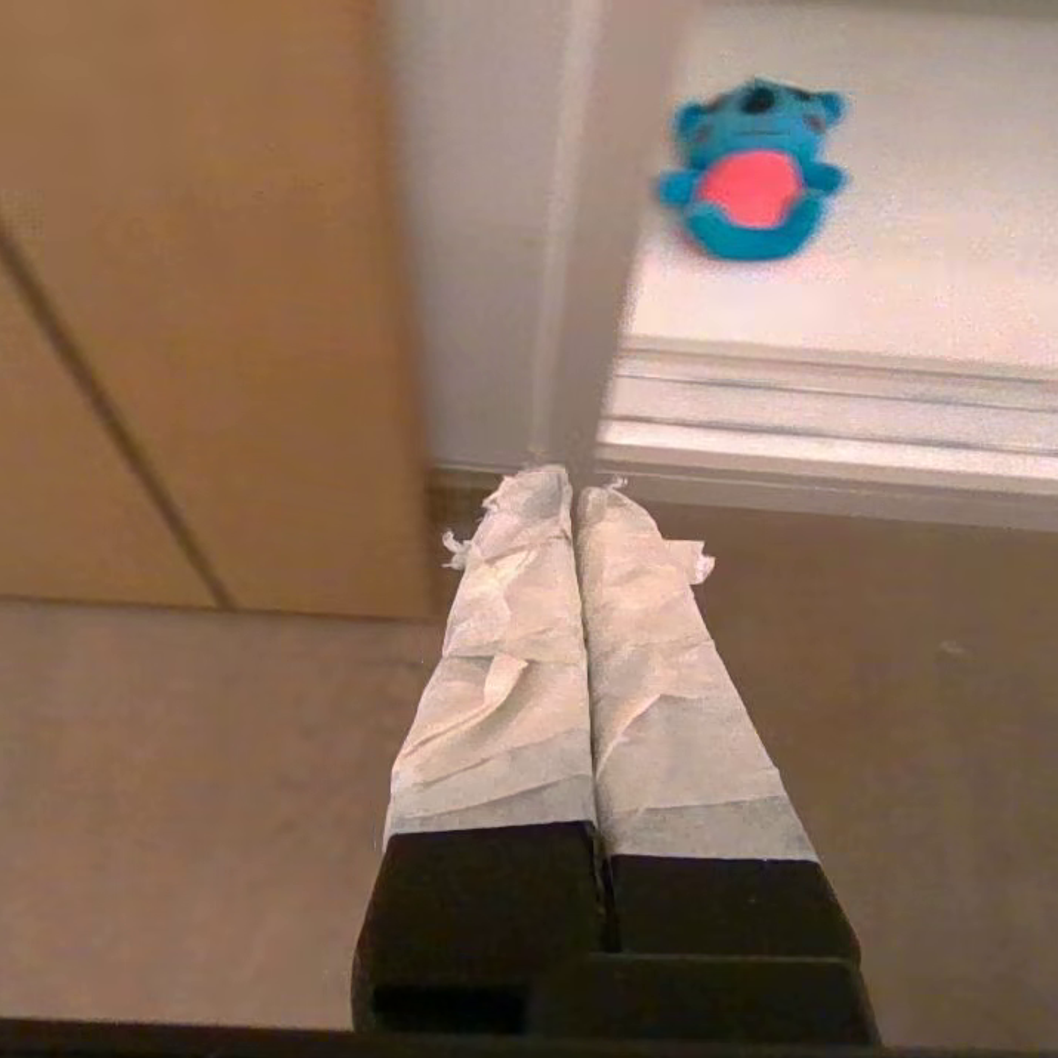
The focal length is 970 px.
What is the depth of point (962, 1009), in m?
0.63
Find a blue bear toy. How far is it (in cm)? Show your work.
Pixel: (756, 182)
Opposite edges: (736, 258), (771, 81)
Size in pixels = sqrt((771 - 736)^2 + (258 - 81)^2) = 180 px
Real size: about 15.1 cm
Depth = focal length * real size / size in pixels = 970 * 15.1 / 180 = 81.4 cm
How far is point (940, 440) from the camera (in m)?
0.74
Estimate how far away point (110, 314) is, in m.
0.42
